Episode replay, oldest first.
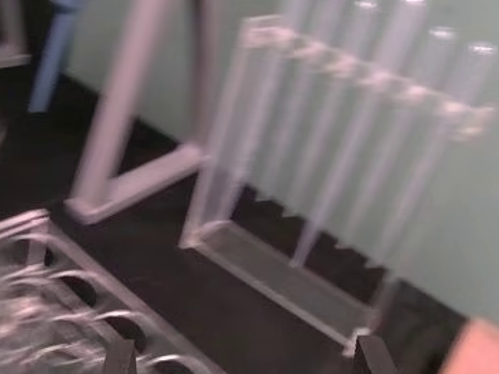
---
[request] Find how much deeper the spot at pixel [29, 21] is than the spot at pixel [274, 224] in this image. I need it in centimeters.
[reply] 48.1 centimeters.
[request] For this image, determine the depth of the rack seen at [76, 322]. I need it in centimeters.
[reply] 33.6 centimeters.
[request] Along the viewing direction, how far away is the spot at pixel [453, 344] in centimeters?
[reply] 43.6 centimeters.
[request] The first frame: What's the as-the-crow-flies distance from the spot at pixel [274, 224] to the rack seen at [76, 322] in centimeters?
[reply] 22.1 centimeters.
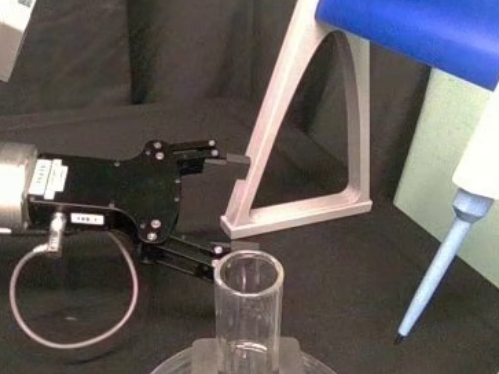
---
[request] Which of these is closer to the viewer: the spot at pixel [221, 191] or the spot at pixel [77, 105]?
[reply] The spot at pixel [221, 191].
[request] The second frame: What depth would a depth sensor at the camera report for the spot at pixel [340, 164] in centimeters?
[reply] 67.9 centimeters.
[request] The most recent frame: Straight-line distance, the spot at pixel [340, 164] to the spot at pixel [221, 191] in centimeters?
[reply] 17.0 centimeters.
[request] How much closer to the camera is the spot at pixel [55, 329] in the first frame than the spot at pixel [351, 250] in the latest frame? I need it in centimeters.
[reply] 20.2 centimeters.
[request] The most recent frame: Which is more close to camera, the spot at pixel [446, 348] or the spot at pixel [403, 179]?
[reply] The spot at pixel [446, 348].
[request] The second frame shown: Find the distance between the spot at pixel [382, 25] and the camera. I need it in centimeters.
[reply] 38.3 centimeters.
